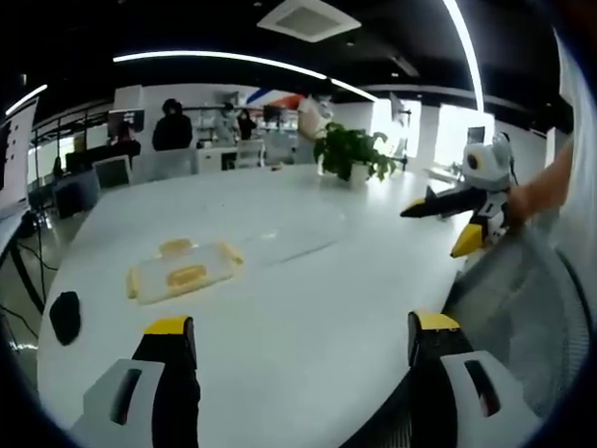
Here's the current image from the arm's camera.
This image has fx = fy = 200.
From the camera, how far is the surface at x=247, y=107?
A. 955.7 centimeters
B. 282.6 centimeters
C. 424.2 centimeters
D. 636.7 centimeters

C

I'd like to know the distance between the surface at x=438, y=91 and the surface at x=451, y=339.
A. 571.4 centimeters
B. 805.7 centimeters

A

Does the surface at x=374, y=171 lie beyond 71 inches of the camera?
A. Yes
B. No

B

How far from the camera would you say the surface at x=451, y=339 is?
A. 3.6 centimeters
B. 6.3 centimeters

B

